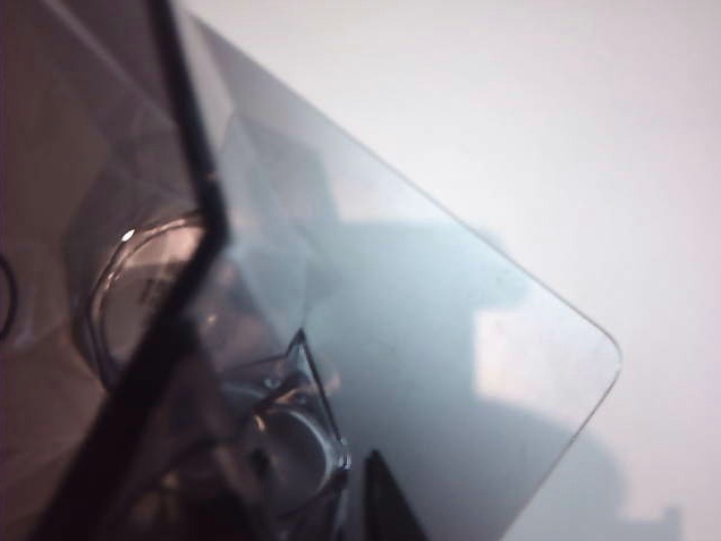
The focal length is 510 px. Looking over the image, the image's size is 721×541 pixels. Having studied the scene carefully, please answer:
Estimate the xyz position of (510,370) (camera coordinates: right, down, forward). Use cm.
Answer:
(4.6, 3.0, 15.7)

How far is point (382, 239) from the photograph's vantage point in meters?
0.166

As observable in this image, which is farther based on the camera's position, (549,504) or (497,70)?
(497,70)

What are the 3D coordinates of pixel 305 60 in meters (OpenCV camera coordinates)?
(-0.019, -0.074, 0.182)

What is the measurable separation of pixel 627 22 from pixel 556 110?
0.041 meters

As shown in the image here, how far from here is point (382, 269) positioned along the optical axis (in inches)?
6.45

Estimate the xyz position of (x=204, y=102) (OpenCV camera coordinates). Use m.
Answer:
(-0.051, -0.055, 0.170)

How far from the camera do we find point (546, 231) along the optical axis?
0.545 feet

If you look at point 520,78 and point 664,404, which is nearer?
point 664,404

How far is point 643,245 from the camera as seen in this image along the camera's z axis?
0.537ft

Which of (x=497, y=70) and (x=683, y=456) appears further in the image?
(x=497, y=70)

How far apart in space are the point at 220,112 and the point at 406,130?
0.203 feet

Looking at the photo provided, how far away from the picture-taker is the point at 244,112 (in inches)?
6.72

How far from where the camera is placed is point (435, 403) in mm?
156

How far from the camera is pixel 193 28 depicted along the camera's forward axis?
178 millimetres

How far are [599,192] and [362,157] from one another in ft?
0.256

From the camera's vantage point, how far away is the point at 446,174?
6.75 inches

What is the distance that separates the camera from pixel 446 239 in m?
0.165

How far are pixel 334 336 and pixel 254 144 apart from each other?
0.222ft

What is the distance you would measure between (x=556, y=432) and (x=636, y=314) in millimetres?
45

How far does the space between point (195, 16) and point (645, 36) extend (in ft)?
0.513
